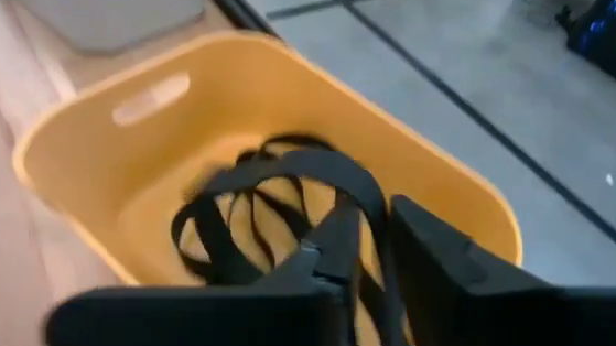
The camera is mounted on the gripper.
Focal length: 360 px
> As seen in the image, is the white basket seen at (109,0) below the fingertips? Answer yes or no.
no
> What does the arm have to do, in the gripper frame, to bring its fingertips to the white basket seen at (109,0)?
18.0 cm to the left / 7.0 cm up / 19.4 cm forward
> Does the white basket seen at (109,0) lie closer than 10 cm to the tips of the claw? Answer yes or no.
no
